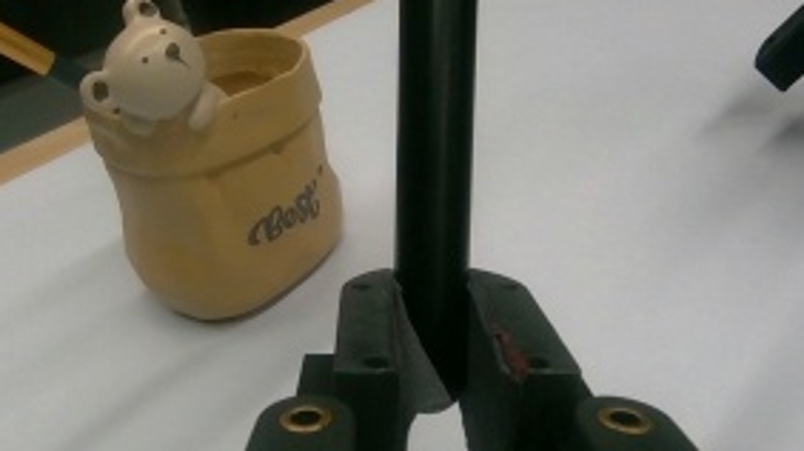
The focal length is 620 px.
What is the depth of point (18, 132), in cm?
153.2
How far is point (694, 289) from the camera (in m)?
0.208
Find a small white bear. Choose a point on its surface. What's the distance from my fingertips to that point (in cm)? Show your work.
Where the fingertips would meet: pixel (422, 336), depth ~ 11.4 cm
Small white bear: pixel (152, 87), depth ~ 16.4 cm
Forward = object depth - fingertip depth = 16.4 - 11.4 = 5.0 cm
Right of the fingertips ~ -6.7 cm
Down from the fingertips ~ -6.3 cm
Total distance = sqrt(forward**2 + right**2 + down**2) = sqrt(5.0**2 + (-6.7)**2 + (-6.3)**2) = 10.5 cm
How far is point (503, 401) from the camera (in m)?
0.078
